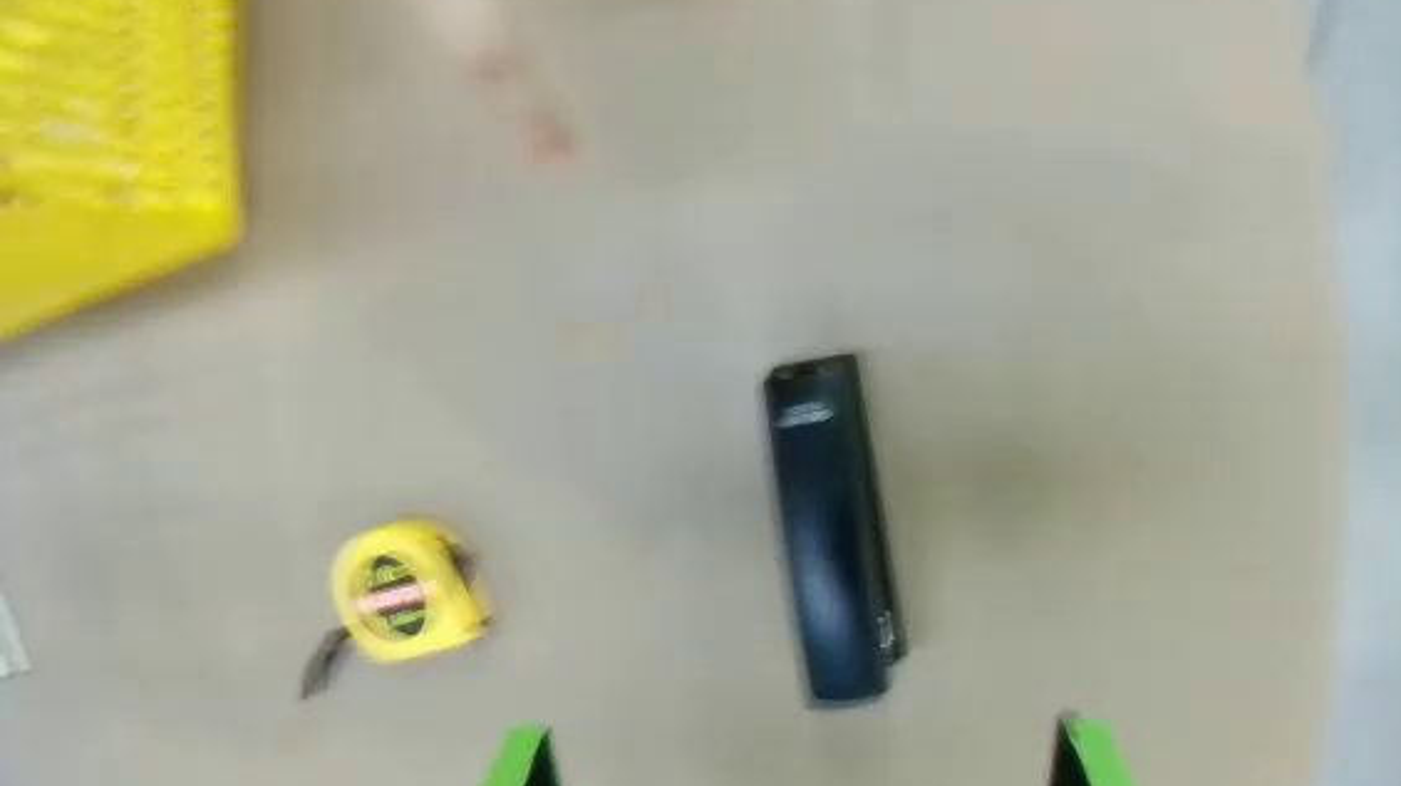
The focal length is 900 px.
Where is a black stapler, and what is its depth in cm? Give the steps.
Pixel: (831, 529)
Opposite edges: (804, 360), (862, 702)
Apparent span = √((862 - 804)² + (702 - 360)²) = 347 px
Actual span ≈ 11.6 cm
Depth = focal length · actual span / apparent span = 900 · 11.6 / 347 = 30.1 cm
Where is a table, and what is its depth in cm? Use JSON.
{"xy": [1092, 219], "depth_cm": 30.1}
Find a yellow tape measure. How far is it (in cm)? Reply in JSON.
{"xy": [400, 598], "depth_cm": 35.3}
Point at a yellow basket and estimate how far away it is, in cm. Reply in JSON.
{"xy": [112, 70], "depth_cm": 24.3}
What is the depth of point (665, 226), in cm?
32.5
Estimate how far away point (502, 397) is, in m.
0.35
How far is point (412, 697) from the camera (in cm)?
38.8
